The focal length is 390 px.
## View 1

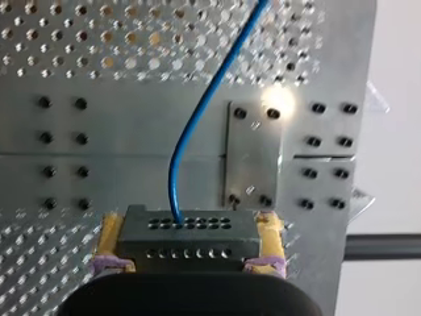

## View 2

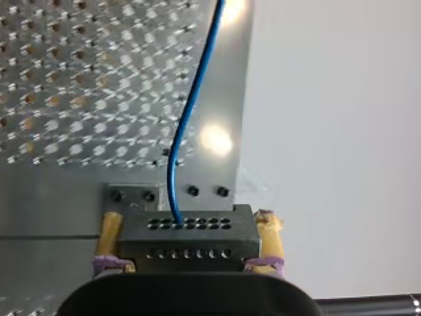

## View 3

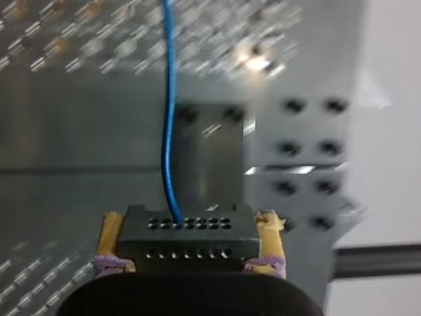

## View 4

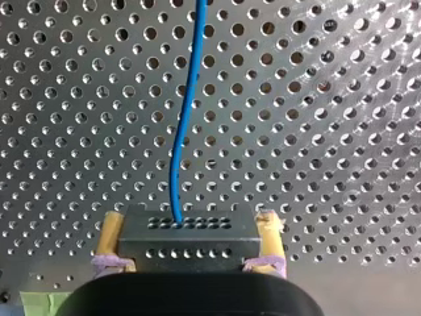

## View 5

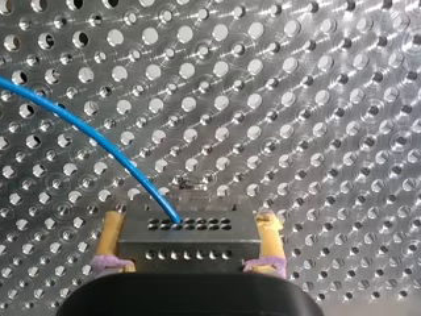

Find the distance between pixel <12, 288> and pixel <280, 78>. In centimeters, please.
The vector from pixel <12, 288> to pixel <280, 78> has a length of 24.6 centimeters.
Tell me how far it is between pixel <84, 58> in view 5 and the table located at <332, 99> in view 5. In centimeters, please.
In the real scene, pixel <84, 58> in view 5 and the table located at <332, 99> in view 5 are separated by 15.1 centimeters, point to point.
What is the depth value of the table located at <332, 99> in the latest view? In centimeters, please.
The distance between the camera and the table located at <332, 99> in the latest view comes out to 24.8 centimeters.
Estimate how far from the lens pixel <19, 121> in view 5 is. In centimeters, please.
The estimated depth of pixel <19, 121> in view 5 from the camera is 24.4 centimeters.
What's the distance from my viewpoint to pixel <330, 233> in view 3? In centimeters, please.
Along the camera's viewing axis, pixel <330, 233> in view 3 is 31.3 centimeters out.
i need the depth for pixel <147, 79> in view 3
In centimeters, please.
The image puts pixel <147, 79> in view 3 at a depth of 25.0 centimeters.
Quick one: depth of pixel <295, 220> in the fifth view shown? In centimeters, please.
The camera sees pixel <295, 220> in the fifth view shown at a depth of 27.7 centimeters.
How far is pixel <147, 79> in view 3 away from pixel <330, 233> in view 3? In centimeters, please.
The actual distance between pixel <147, 79> in view 3 and pixel <330, 233> in view 3 is close to 18.2 centimeters.
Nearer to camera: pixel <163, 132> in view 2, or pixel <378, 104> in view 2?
Comparing how far pixel <163, 132> in view 2 and pixel <378, 104> in view 2 are from the camera, the nearer is pixel <163, 132> in view 2.
